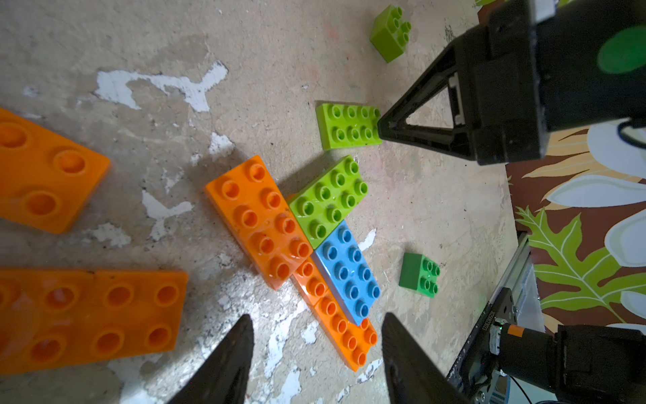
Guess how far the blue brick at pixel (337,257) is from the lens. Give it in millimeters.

150 millimeters

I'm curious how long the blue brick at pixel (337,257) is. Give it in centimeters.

6.0 centimeters

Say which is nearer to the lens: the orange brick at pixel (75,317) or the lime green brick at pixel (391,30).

the orange brick

